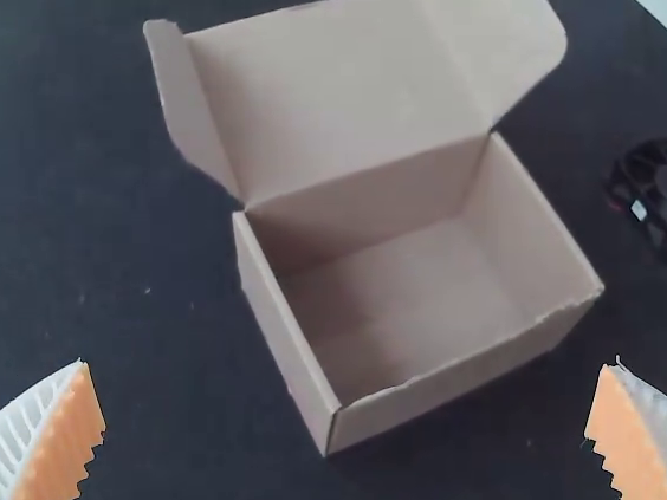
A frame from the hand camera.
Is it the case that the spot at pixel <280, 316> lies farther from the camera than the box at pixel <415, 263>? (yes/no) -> no
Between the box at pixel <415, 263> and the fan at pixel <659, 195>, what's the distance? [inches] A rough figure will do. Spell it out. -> nine inches
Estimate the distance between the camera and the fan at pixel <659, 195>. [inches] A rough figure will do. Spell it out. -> nineteen inches
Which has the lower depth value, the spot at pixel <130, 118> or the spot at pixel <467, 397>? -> the spot at pixel <467, 397>
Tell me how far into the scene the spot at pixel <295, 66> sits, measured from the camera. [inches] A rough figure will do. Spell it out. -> fifteen inches
